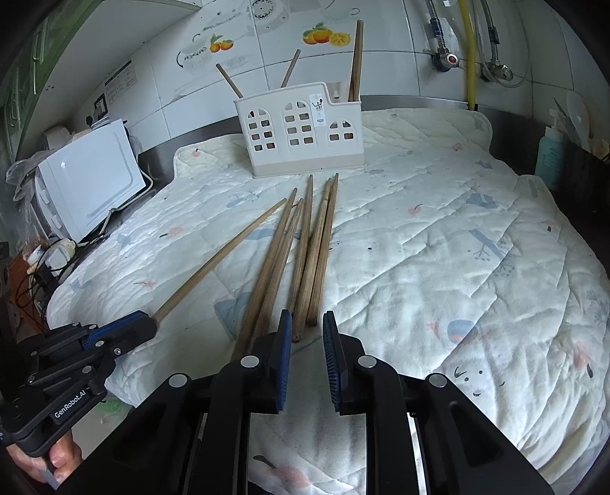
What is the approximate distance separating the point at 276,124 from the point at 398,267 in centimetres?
28.2

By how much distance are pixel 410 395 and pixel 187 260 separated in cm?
22.5

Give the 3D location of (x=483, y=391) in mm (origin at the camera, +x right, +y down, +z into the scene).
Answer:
(91, 68, 79)

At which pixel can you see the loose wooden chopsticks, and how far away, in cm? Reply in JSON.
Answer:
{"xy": [309, 259], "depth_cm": 18.0}

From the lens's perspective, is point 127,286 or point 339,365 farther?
point 127,286

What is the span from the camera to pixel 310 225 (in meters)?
0.23

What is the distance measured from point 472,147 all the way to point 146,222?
658 mm

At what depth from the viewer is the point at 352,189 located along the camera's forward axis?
278mm

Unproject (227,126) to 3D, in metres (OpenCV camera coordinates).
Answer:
(-0.186, -0.319, 0.478)

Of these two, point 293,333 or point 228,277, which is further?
point 228,277

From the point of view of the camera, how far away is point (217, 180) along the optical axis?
16.37 inches

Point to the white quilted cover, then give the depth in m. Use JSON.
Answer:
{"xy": [457, 248], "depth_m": 0.164}

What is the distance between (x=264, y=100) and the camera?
11.34 inches

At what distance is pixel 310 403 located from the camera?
0.10m

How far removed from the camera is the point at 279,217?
252 millimetres

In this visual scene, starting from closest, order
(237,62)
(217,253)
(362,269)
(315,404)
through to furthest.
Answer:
(315,404)
(362,269)
(217,253)
(237,62)

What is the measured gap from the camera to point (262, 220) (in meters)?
0.25

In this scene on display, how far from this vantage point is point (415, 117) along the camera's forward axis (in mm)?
371

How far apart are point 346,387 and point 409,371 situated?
0.175 ft
